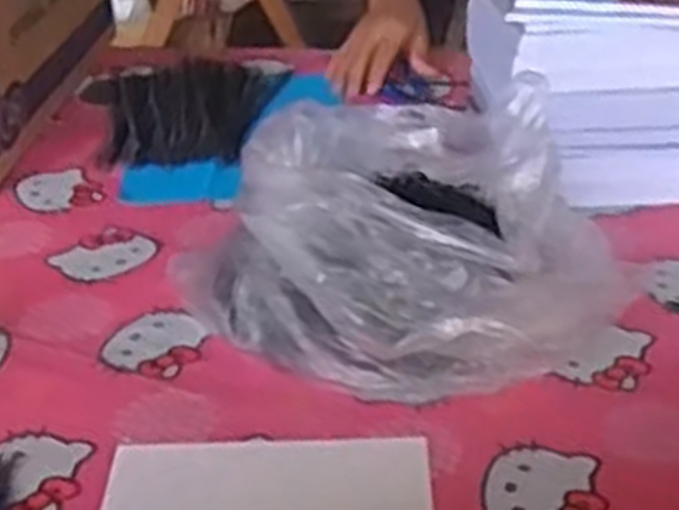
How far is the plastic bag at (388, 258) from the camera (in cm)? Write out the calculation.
Endpoints: (176, 270), (629, 272)
True size ≈ 32.8 cm
Size in the image = √((629 - 176)² + (272 - 270)²) = 453 px
Focal length ≈ 1190 px
Distance = focal length × true size / size in the image = 1190 × 32.8 / 453 = 86.2 cm
